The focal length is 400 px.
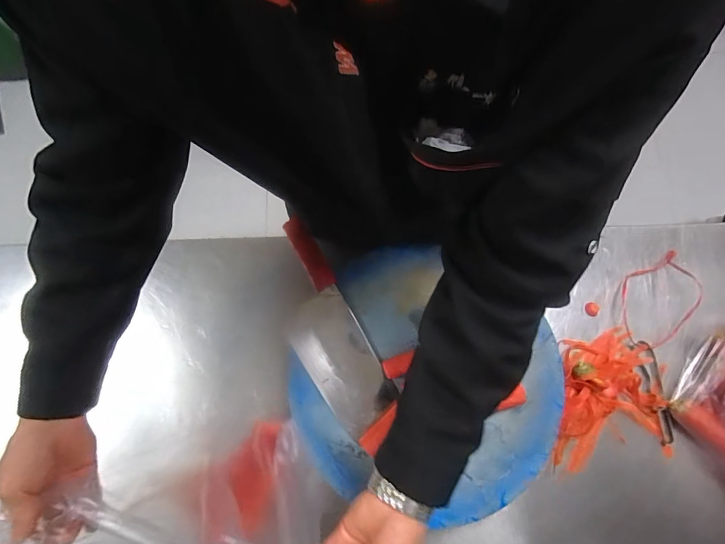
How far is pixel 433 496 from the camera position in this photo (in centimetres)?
36.0

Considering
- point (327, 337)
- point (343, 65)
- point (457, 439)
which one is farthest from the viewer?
point (327, 337)

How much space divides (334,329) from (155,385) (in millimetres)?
337

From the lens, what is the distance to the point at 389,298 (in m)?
0.624

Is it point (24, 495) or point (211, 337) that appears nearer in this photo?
point (24, 495)

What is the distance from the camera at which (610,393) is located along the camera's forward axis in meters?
0.637

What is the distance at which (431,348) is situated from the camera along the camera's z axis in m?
0.366

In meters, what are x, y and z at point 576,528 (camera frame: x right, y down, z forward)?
(0.361, 0.433, 0.671)

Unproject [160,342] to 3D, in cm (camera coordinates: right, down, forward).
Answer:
(-35.2, 12.3, 69.3)

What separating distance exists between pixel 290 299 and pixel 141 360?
0.905ft

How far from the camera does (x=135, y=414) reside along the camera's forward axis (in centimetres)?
66.3

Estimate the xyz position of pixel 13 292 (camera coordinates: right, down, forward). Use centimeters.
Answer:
(-62.0, 3.6, 70.6)

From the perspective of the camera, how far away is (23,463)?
38.7 centimetres

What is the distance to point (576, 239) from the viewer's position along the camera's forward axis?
0.314 meters

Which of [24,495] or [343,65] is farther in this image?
[24,495]

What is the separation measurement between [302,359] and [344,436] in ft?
0.418

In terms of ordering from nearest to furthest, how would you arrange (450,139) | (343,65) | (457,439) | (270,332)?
(343,65) → (450,139) → (457,439) → (270,332)

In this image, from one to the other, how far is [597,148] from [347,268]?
417 millimetres

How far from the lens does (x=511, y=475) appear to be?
564mm

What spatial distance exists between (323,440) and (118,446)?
1.128ft

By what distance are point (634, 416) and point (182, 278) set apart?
2.582ft

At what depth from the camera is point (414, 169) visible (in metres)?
0.346

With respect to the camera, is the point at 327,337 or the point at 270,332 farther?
the point at 270,332
